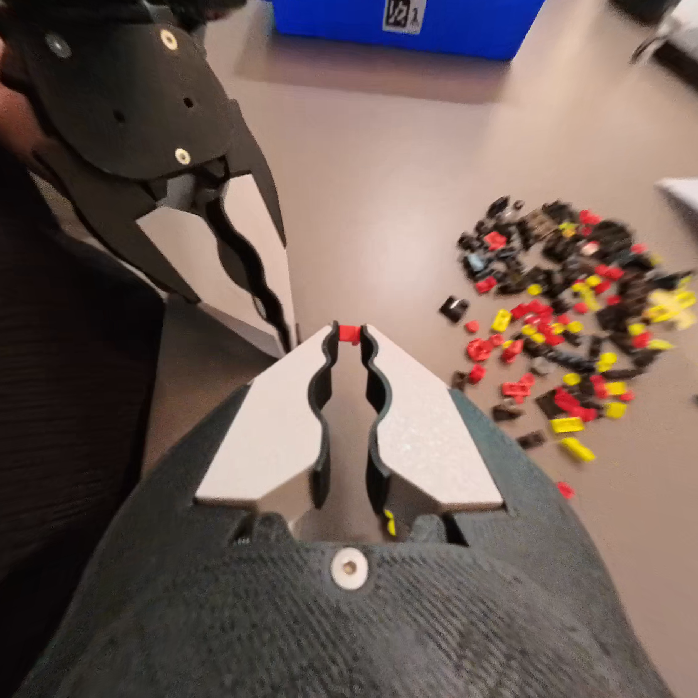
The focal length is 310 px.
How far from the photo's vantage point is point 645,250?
0.26 metres

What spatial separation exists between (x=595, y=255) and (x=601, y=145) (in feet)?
0.50

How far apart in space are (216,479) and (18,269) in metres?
0.15

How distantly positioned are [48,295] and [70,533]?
0.364ft

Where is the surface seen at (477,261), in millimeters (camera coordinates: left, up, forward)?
(-97, 65, 234)

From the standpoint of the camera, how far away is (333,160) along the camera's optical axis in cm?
27.8

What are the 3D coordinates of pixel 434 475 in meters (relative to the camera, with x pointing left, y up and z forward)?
(-0.019, -0.028, 0.068)

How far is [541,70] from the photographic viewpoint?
353 millimetres

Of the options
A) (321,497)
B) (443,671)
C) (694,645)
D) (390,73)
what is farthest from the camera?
(390,73)

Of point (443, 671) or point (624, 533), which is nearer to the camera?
point (443, 671)

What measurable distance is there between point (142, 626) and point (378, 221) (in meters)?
0.26

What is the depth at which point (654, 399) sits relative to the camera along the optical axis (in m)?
0.21

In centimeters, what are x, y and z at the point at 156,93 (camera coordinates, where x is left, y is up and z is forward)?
(7.7, 10.2, 12.7)

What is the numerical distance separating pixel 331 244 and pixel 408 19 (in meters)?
0.28

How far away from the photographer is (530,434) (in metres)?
0.19

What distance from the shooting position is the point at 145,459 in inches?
6.96

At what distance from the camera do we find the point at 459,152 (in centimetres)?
29.2

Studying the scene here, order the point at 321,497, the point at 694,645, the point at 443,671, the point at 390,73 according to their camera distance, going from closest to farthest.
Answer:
the point at 443,671
the point at 321,497
the point at 694,645
the point at 390,73

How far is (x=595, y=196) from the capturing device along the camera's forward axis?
0.28 metres

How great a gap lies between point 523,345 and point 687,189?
239mm

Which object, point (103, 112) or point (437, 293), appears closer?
point (103, 112)

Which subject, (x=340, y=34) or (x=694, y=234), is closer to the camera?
(x=694, y=234)

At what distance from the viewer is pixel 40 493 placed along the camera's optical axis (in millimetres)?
128
